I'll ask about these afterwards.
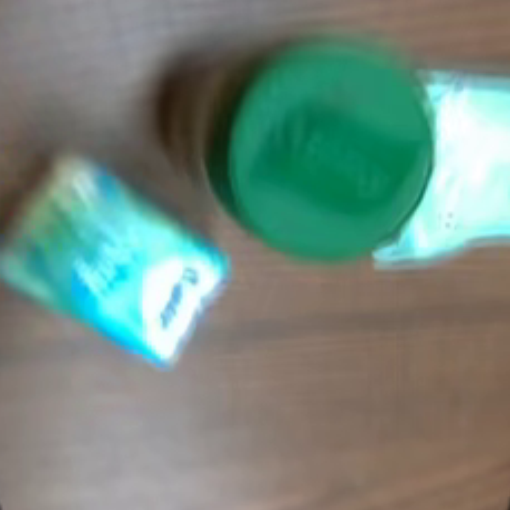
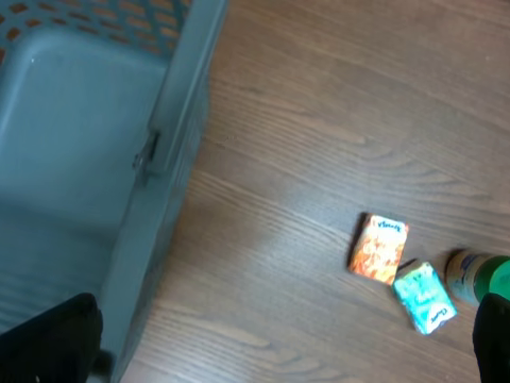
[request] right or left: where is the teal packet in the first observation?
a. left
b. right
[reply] a
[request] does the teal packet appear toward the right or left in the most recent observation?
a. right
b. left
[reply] a
